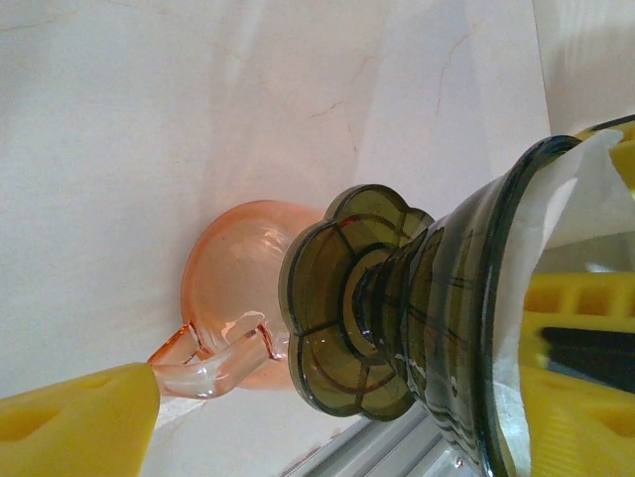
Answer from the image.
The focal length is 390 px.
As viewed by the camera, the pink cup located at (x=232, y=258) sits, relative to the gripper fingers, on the left.
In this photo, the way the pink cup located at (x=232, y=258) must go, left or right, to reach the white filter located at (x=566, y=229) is right.
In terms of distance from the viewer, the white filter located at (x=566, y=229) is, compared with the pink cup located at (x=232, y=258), closer.
